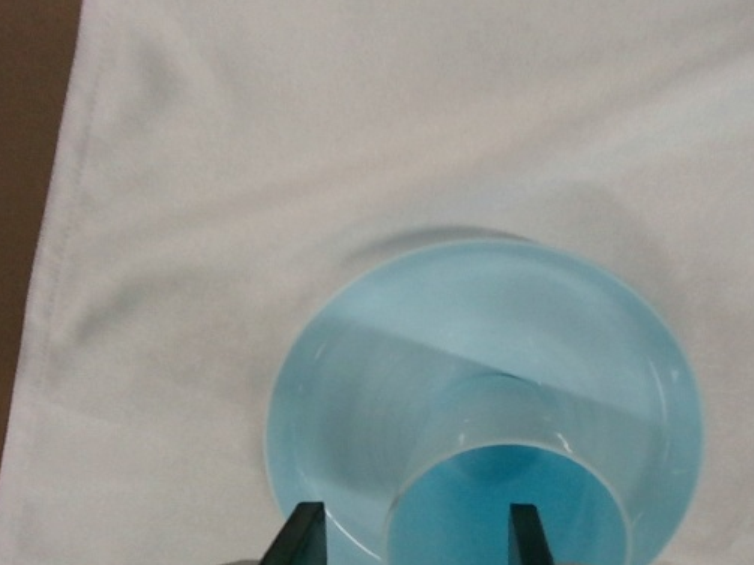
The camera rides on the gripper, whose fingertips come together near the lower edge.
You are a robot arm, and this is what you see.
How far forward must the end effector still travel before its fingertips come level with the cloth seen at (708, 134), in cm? 7.3 cm
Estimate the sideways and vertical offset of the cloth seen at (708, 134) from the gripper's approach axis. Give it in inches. 4.3 in to the right; 5.3 in up
